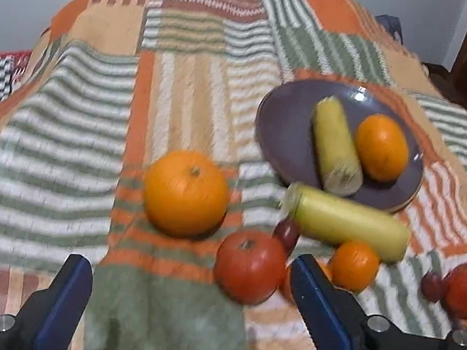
closer to viewer the fruit near (184,186) vs the purple plate = The fruit
true width of the fruit near (184,186) = 2.5 inches
the orange near (382,146) depth value = 9.8 inches
